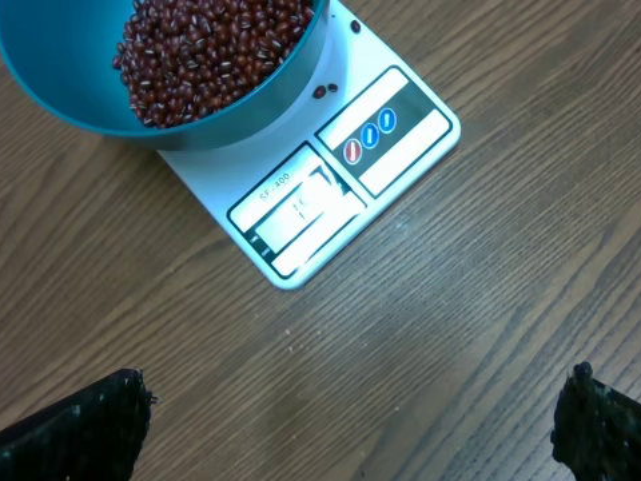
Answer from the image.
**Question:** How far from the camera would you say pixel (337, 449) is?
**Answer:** 25.5 cm

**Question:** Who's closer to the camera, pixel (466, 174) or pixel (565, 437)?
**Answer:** pixel (565, 437)

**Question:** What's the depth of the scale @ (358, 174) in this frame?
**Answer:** 26.4 cm

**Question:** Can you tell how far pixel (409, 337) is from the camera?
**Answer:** 25.9 cm

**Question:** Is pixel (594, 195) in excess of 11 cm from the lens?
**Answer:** yes

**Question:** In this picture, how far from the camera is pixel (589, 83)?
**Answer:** 26.5 cm

